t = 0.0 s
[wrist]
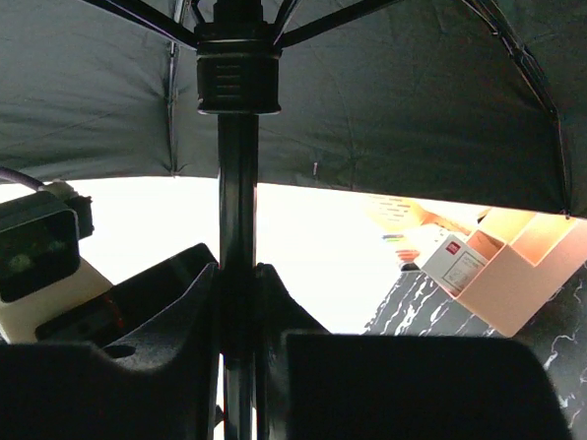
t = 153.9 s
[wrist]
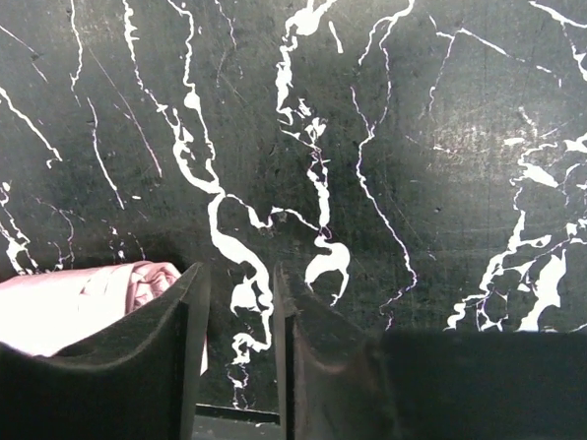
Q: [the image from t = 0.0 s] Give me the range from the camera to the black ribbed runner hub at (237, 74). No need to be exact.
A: I'd estimate 10 cm.
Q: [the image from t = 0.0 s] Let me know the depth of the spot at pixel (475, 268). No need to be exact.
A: Estimated at 50 cm.
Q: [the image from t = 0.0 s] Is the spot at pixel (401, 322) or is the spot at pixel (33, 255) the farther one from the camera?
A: It's the spot at pixel (401, 322).
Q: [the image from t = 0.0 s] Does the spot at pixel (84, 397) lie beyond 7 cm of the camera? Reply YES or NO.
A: NO
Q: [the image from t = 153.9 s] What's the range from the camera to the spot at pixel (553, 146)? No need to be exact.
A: I'd estimate 16 cm.
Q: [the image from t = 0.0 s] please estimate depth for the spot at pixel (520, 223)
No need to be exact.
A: About 53 cm.
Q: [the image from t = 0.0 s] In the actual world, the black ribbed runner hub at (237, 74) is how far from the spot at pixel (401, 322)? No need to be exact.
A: It comes to 67 cm.
